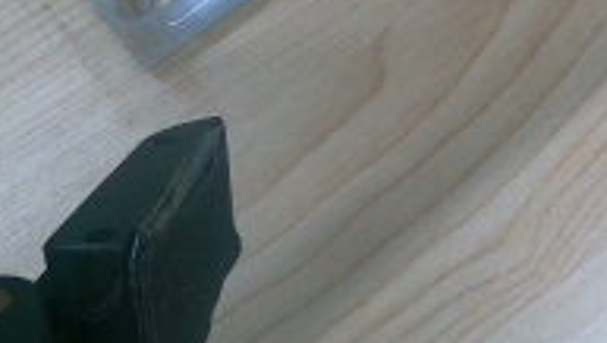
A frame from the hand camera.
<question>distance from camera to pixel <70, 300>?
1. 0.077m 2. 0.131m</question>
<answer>1. 0.077m</answer>
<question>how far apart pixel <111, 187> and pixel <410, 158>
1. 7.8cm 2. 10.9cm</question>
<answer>2. 10.9cm</answer>
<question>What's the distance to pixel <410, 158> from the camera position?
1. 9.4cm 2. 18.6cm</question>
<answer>2. 18.6cm</answer>
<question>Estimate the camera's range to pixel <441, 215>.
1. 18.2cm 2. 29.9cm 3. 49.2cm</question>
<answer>1. 18.2cm</answer>
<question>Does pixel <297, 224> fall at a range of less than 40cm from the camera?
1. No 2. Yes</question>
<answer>2. Yes</answer>
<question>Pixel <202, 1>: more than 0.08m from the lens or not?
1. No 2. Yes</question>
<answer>2. Yes</answer>
